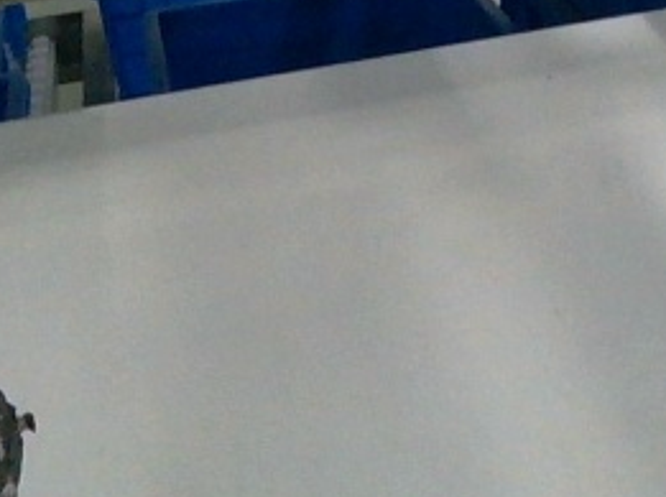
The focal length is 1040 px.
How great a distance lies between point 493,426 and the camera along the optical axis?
0.33 meters

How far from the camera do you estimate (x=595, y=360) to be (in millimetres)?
341

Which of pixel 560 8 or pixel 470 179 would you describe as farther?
pixel 560 8

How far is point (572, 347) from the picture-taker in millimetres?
345

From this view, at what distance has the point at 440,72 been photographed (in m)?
0.46

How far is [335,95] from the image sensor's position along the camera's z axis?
448 millimetres

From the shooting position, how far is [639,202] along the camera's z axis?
15.47 inches

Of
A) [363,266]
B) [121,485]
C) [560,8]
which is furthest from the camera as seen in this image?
[560,8]

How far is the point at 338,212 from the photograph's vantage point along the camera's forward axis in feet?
1.30

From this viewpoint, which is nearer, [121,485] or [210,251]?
[121,485]

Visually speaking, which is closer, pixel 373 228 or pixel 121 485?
pixel 121 485

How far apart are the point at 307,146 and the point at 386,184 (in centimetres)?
4.0

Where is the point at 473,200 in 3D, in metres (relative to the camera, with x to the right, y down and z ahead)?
(0.054, -0.019, 0.398)

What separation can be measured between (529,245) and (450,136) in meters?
0.07

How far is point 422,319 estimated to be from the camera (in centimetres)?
35.7

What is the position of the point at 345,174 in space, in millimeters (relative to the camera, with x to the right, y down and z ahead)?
(5, -30, 412)

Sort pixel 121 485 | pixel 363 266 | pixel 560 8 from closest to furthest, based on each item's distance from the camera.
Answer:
pixel 121 485
pixel 363 266
pixel 560 8

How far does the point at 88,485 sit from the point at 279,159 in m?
0.16

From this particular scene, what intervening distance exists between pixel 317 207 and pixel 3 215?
0.399ft

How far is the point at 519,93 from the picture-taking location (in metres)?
0.44

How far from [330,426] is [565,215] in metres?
0.13

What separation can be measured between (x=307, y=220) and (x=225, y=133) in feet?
0.21

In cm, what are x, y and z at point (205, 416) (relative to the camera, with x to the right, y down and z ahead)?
(-4.0, 5.3, 33.4)
